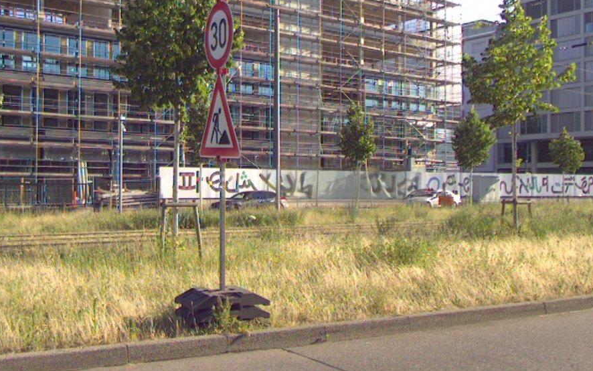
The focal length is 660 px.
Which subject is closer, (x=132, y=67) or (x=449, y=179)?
(x=132, y=67)

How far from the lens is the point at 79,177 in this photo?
44.7 meters

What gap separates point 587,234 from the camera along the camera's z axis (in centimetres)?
1550

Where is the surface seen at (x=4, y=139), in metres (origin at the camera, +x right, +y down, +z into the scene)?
(-19.28, -2.91, 41.20)

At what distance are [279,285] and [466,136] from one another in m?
36.3

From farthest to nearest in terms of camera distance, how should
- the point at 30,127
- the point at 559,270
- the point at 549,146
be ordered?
the point at 549,146 → the point at 30,127 → the point at 559,270

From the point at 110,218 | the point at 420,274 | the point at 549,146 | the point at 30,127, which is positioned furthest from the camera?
the point at 549,146

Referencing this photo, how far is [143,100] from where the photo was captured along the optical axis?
11.0m

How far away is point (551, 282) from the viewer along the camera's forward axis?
881 cm

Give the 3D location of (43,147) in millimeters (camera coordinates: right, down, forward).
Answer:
(-17923, -2560, 44497)

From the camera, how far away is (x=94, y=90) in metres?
48.0

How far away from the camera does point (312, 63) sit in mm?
61889

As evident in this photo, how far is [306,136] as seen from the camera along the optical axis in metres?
61.4

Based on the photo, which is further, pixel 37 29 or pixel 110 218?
pixel 37 29

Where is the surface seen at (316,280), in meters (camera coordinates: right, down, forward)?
(0.21, 1.07, 7.90)

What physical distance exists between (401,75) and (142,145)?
3190cm

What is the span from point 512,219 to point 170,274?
1171 centimetres

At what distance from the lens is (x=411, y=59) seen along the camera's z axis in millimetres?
77655

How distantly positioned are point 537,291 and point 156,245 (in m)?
5.59

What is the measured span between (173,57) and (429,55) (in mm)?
62348

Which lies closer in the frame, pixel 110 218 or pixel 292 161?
pixel 110 218

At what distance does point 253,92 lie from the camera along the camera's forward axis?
188 feet

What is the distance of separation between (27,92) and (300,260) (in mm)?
39505
